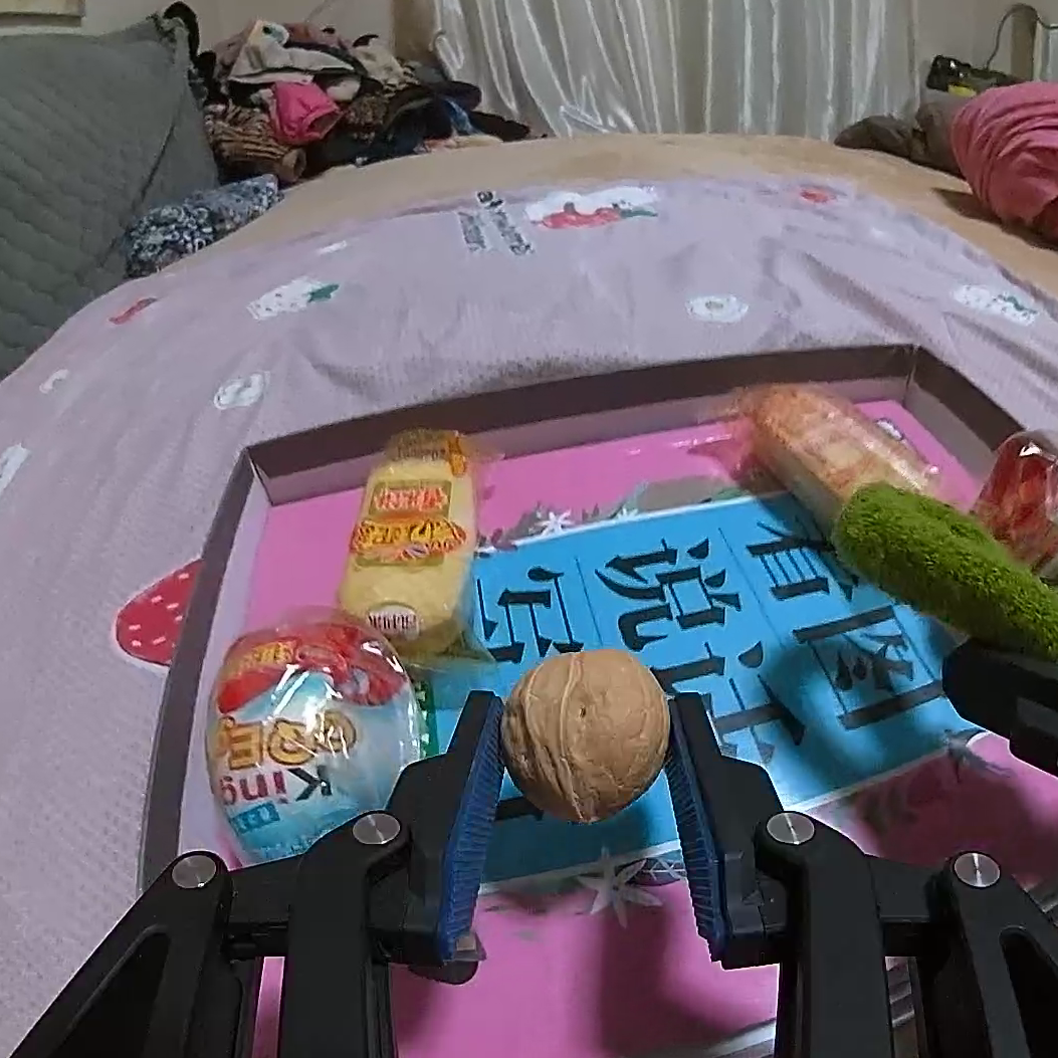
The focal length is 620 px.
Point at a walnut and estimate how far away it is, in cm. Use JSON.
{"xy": [586, 736], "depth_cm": 10.5}
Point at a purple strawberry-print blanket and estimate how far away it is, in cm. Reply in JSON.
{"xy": [500, 284], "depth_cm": 37.6}
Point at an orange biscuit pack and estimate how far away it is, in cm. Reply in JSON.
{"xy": [832, 455], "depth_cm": 20.1}
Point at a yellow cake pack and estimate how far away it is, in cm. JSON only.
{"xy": [405, 546], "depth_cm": 18.0}
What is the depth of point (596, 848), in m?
0.137
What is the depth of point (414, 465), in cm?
20.7
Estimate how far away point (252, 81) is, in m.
1.088
